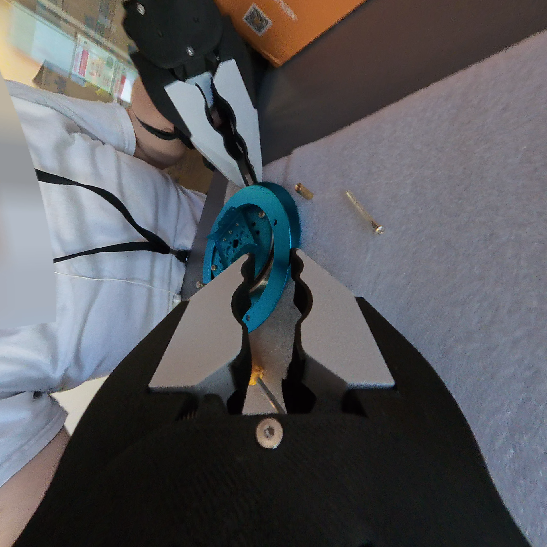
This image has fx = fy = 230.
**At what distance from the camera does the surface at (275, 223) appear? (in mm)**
165 millimeters

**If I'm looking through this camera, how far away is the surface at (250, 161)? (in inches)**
8.0 inches

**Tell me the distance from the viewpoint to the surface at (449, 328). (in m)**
0.096 meters

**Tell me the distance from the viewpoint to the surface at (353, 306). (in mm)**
91 millimeters

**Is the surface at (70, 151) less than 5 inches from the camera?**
No

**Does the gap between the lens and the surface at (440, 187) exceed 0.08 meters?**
Yes

